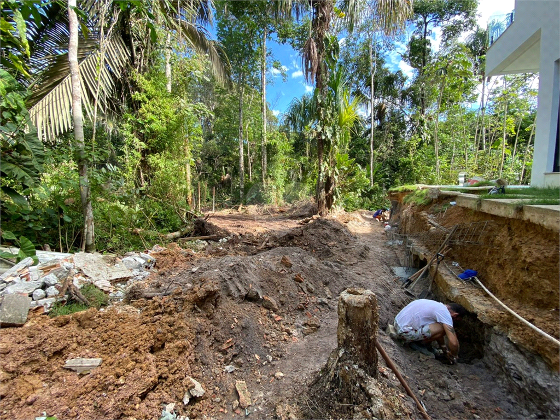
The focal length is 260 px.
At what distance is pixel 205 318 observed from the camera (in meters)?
2.72

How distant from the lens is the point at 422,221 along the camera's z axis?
611cm

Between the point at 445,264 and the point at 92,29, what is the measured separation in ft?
26.9

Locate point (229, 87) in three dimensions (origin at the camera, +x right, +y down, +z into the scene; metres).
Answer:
(-2.37, -5.75, 12.09)

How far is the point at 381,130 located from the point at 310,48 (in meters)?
9.94

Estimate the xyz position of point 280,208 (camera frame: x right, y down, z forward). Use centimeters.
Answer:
(4, -10, 1310)

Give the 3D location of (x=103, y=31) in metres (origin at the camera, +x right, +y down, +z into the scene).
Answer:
(-3.82, -3.87, 5.60)

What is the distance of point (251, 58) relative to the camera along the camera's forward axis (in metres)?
14.1

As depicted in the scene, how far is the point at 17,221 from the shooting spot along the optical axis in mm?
3539

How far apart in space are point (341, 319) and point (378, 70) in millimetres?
18326

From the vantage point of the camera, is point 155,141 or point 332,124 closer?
point 155,141

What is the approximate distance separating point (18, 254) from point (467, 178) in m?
12.7

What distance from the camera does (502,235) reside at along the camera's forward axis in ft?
10.8

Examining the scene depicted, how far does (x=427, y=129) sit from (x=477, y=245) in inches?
519

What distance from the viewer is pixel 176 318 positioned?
2.55 metres

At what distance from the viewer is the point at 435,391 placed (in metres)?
2.55

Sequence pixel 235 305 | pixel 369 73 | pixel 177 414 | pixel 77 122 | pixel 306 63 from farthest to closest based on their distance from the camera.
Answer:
pixel 369 73, pixel 306 63, pixel 77 122, pixel 235 305, pixel 177 414

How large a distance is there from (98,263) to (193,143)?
13.8 feet

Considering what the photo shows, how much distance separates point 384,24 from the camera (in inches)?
321

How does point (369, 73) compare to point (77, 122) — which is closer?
point (77, 122)

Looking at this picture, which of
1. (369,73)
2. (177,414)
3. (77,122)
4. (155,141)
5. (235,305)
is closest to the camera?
(177,414)

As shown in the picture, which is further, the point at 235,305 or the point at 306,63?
the point at 306,63

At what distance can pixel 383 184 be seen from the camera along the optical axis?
15133 mm
